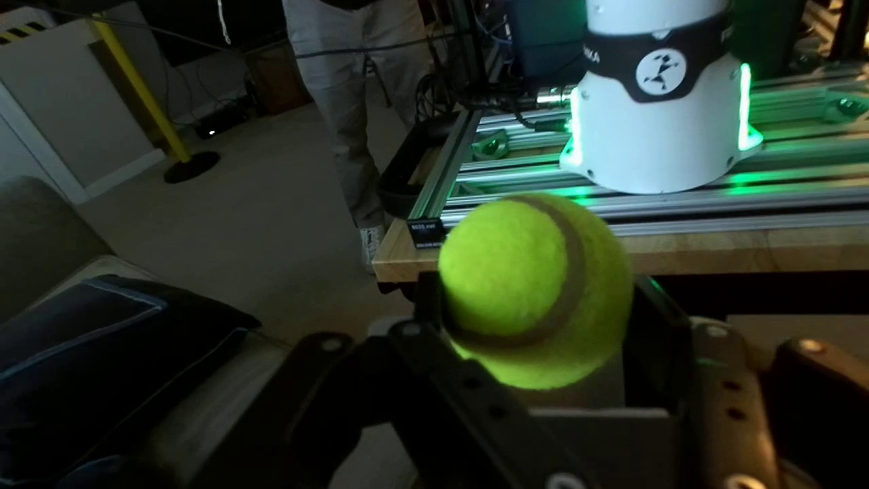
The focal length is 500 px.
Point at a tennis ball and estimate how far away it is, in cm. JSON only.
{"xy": [535, 269], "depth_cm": 14.1}
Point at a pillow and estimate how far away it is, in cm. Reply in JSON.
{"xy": [113, 348], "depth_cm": 77.4}
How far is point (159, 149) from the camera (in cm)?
353.0
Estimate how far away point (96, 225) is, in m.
2.842
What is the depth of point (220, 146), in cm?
343.2
